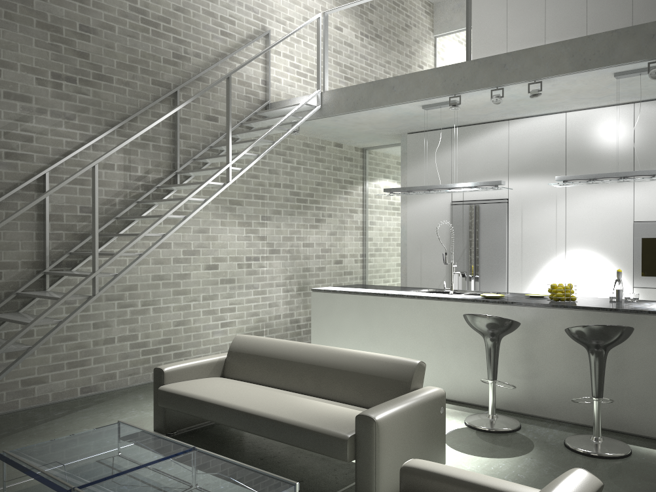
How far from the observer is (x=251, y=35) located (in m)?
7.32

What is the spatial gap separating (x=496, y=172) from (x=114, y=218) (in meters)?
4.47

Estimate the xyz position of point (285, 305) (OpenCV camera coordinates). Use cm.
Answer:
(-57, 80, 783)

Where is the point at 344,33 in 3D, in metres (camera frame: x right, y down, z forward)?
(0.25, -3.23, 8.83)

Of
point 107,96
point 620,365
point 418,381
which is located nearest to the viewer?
point 418,381

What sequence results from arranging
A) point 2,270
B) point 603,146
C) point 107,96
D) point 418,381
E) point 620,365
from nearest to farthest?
point 418,381 → point 620,365 → point 2,270 → point 107,96 → point 603,146

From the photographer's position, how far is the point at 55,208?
213 inches

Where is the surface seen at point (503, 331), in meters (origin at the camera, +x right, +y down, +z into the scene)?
(1.39, 0.68, 4.61)

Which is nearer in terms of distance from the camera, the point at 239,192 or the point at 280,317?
the point at 239,192

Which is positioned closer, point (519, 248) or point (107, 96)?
point (107, 96)

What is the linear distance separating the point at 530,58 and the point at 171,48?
3.76m

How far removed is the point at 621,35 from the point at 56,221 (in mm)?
5254

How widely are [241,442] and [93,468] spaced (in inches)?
53.2

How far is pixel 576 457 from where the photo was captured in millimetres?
4043

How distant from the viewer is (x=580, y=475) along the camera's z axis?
1.96 m

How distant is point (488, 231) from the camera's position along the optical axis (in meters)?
7.18

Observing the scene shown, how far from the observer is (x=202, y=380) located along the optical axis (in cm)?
459

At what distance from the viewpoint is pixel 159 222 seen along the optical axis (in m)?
5.20

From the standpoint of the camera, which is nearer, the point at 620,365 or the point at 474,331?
the point at 620,365

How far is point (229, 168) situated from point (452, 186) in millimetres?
2332

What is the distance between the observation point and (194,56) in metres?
6.63

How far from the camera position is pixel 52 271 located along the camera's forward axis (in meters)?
5.29

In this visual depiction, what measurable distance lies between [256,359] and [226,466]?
4.91 ft
